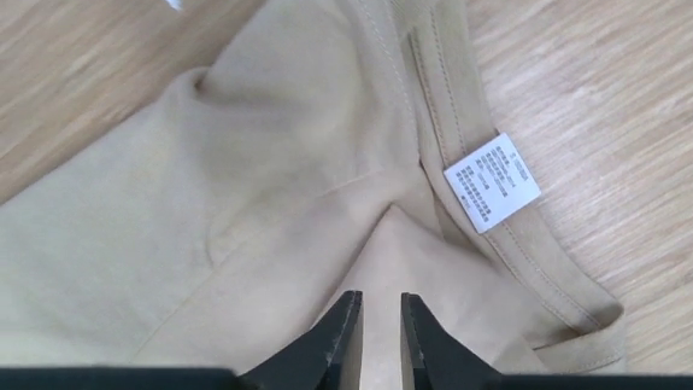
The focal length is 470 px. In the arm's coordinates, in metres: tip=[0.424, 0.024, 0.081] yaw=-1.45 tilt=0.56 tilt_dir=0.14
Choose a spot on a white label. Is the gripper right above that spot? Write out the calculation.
White label: pixel (491, 181)
Going straight down, the gripper lands at: (383, 242)
Gap right in the image ≈ 0.045 m
Gap up in the image ≈ 0.029 m
Image right, in the arm's axes = (cos(yaw), sin(yaw)) = (cos(-1.45), sin(-1.45)) = (0.121, -0.993)
Image up, in the arm's axes = (-sin(yaw), cos(yaw)) = (0.993, 0.121)
Move = gap right * image right + gap up * image up = 0.045 * (0.121, -0.993) + 0.029 * (0.993, 0.121) = (0.034, -0.041) m
New position = tip + move = (0.424, 0.024) + (0.034, -0.041) = (0.458, -0.017) m
Distance to move = sqrt(0.034^2 + (-0.041)^2) = 0.053 m
Lined up (within 0.02 m)? 0.053 >= 0.02, so no
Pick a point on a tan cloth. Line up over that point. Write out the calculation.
Tan cloth: pixel (280, 184)
Going straight down, the gripper lands at: (383, 242)
Gap right in the image ≈ -0.045 m
Gap up in the image ≈ 0.026 m
Image right, in the arm's axes = (cos(yaw), sin(yaw)) = (cos(-1.45), sin(-1.45)) = (0.121, -0.993)
Image up, in the arm's axes = (-sin(yaw), cos(yaw)) = (0.993, 0.121)
Move = gap right * image right + gap up * image up = -0.045 * (0.121, -0.993) + 0.026 * (0.993, 0.121) = (0.020, 0.048) m
New position = tip + move = (0.424, 0.024) + (0.020, 0.048) = (0.444, 0.072) m
Distance to move = sqrt(0.020^2 + 0.048^2) = 0.052 m
Already lined up (within 0.02 m)? 0.052 >= 0.02, so no
